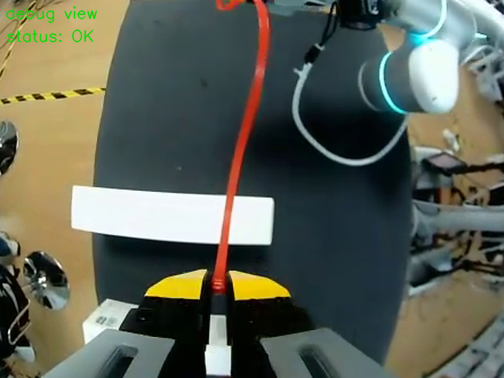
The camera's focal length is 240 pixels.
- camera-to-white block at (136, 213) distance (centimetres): 28.3
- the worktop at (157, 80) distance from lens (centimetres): 40.1
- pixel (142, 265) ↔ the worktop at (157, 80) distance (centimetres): 34.5
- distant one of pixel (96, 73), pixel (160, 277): pixel (96, 73)
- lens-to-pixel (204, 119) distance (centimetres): 41.5
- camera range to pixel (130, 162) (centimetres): 38.6
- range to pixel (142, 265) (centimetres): 38.1
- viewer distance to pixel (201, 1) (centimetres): 42.6
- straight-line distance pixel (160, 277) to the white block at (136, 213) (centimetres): 16.6
